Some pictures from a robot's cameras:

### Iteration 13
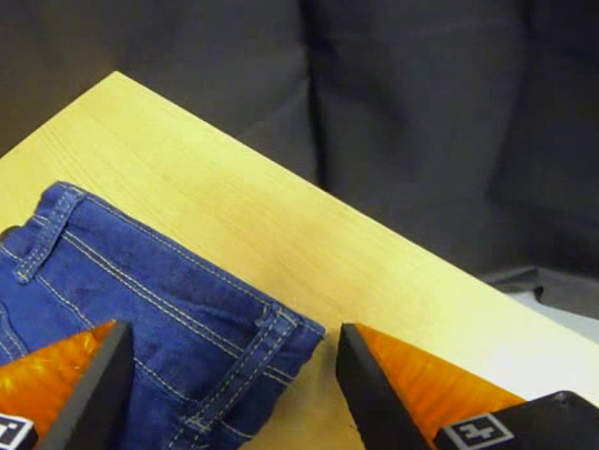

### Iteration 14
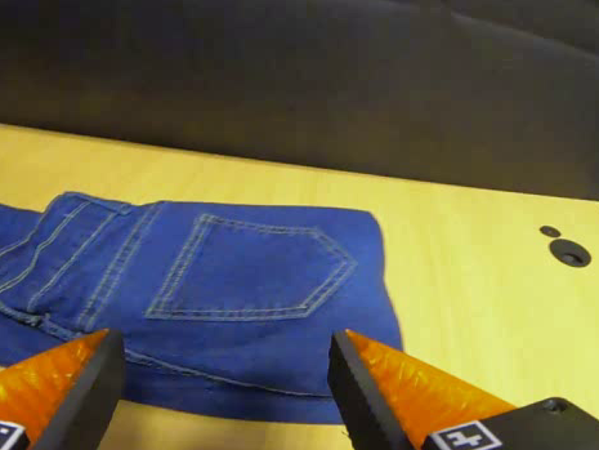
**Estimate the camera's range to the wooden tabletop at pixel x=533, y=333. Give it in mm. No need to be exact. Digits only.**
302

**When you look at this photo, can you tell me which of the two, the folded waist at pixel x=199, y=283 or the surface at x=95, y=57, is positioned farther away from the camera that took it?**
surface at x=95, y=57

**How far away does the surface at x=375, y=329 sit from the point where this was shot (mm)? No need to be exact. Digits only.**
263

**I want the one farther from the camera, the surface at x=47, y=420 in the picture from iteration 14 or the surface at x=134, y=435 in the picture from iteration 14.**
surface at x=134, y=435 in the picture from iteration 14

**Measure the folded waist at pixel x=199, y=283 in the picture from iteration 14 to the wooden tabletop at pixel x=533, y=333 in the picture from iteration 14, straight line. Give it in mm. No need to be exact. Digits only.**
281

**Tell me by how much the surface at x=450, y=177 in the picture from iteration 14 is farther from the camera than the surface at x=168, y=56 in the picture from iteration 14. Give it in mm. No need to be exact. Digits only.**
108

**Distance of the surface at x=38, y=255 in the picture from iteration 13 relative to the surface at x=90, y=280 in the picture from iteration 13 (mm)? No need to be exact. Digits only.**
31

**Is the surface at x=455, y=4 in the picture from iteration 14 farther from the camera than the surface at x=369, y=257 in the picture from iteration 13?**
yes

